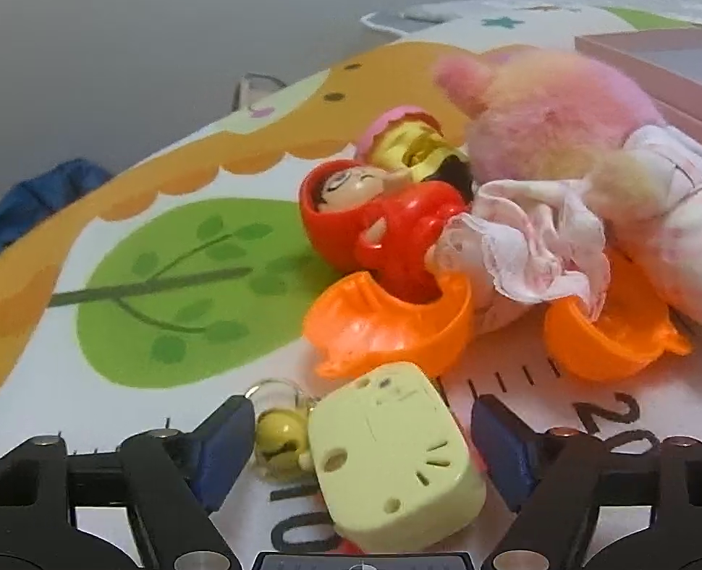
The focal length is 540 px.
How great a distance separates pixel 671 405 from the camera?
15.1 cm

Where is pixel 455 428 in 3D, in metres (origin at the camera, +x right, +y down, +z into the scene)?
(0.024, 0.033, 0.120)

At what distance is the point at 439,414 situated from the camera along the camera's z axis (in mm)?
124

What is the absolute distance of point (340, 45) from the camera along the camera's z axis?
1127 mm

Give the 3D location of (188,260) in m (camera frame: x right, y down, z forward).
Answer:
(-0.083, -0.013, 0.268)

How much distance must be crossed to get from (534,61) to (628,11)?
47.0cm

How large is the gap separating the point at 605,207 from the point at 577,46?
0.19 metres

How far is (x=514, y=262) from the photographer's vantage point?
0.497 feet

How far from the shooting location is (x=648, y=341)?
15.4 centimetres

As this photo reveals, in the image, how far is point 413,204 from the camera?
0.19m

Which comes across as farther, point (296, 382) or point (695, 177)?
point (296, 382)

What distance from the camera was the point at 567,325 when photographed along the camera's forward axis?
0.477ft

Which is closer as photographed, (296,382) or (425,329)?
(425,329)

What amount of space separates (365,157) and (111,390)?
0.15 meters

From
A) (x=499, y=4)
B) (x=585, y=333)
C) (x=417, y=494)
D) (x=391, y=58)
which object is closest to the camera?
(x=417, y=494)

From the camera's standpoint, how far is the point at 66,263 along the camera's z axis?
0.28 metres

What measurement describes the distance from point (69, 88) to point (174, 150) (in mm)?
877

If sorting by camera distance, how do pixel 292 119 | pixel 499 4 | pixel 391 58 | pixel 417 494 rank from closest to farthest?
pixel 417 494, pixel 292 119, pixel 391 58, pixel 499 4

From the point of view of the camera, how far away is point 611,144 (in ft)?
0.57

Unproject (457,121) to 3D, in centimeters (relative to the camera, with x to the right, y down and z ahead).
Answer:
(7.1, -10.9, 34.8)

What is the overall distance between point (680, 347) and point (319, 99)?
301mm

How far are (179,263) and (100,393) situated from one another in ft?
0.28
